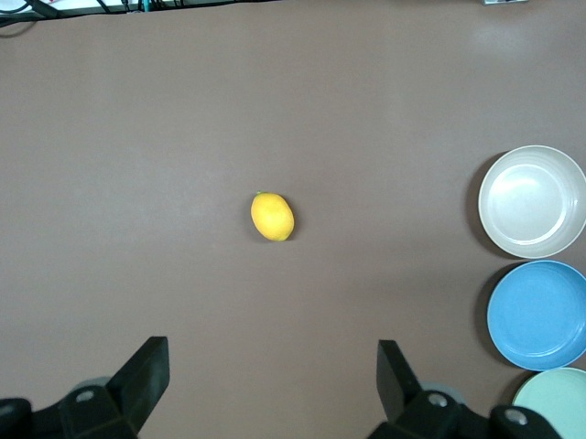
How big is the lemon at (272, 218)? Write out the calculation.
Physical span ≈ 7.6 cm
Endpoints: (272, 193), (272, 240)
Span in the image = 240 - 193 = 47 px
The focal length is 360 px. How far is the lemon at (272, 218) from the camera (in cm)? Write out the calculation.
Distance from the camera = focal length * physical span / span in the image = 360 * 7.6 / 47 = 58.2 cm
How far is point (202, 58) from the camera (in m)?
0.621
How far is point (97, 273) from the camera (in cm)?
62.5
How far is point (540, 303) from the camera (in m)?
0.614
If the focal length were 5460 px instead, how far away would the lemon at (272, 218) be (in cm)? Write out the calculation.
Distance from the camera = focal length * physical span / span in the image = 5460 * 7.6 / 47 = 882.9 cm
